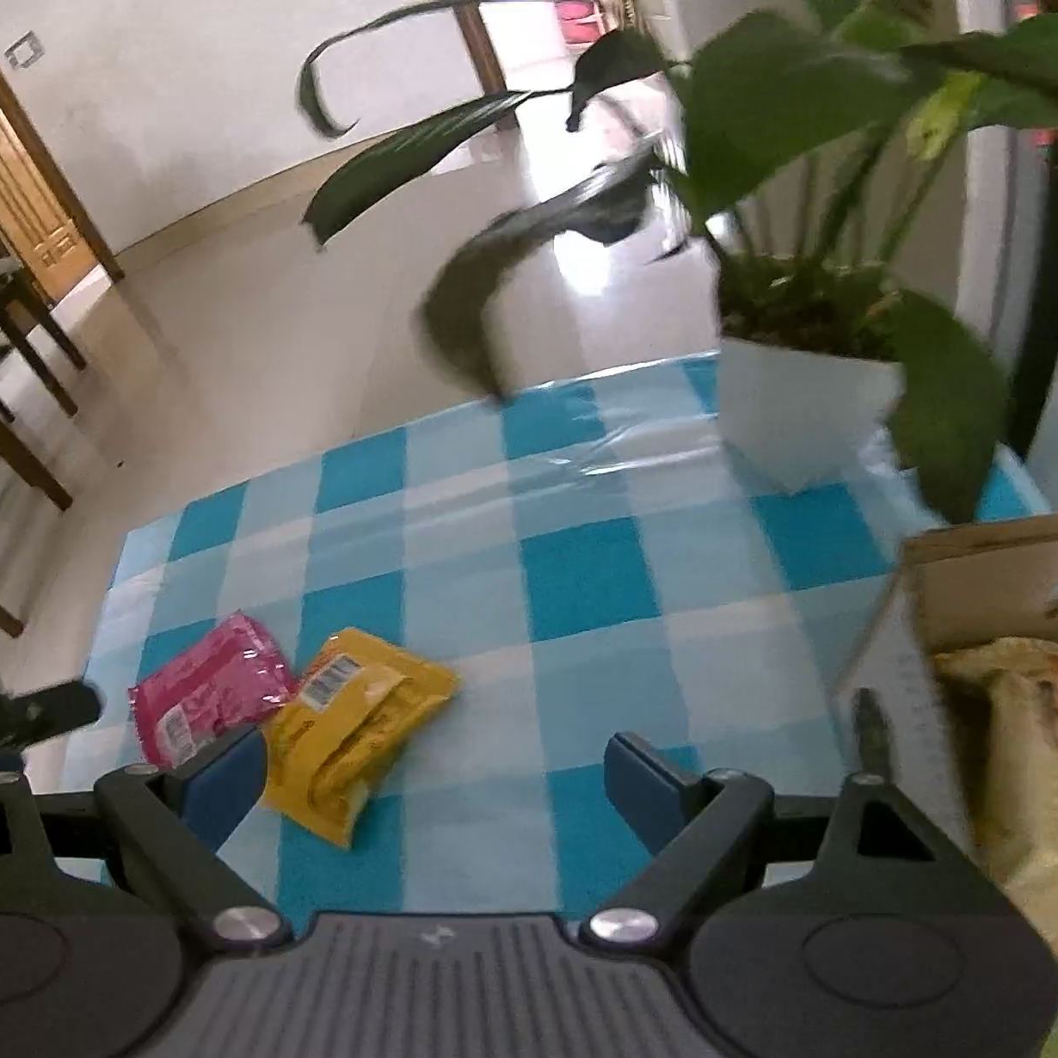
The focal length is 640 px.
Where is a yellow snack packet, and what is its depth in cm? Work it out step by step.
Position in the image: (365, 692)
Edges: (286, 815), (399, 648)
Size in the image = sqrt((399 - 286)^2 + (815 - 648)^2) = 202 px
Real size ≈ 8.4 cm
Depth = focal length * real size / size in the image = 640 * 8.4 / 202 = 26.6 cm
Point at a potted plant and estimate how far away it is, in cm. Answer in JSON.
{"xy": [828, 351], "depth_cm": 20.2}
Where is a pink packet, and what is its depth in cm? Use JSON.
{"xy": [231, 677], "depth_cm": 28.5}
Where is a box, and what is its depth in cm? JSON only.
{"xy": [967, 587], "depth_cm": 14.8}
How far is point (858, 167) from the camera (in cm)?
14.3
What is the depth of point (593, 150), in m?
1.510
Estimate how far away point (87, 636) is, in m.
0.858
